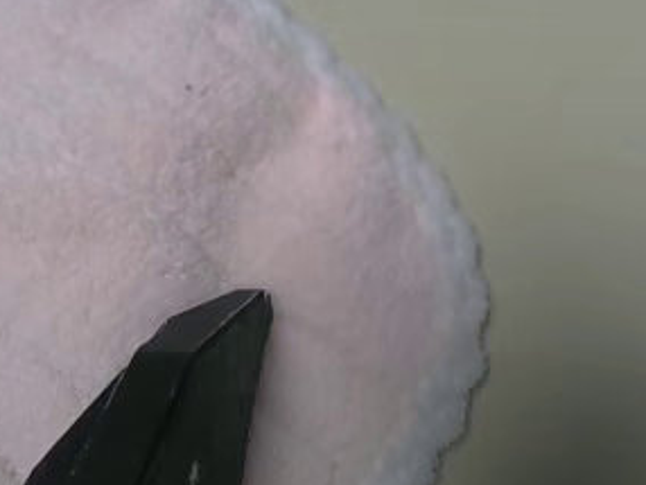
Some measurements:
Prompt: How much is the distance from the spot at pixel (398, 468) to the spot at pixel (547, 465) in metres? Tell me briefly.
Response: About 0.021m apart.

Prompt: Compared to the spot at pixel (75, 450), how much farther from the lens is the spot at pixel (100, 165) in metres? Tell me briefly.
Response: by 0.038m

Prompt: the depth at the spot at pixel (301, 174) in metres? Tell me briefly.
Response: 0.127m, roughly.

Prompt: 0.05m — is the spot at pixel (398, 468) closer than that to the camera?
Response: no

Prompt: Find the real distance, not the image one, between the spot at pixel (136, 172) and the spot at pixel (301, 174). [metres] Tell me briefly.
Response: About 0.022m, straight-line.

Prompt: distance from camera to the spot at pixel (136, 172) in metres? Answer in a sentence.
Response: It's about 0.125m away.

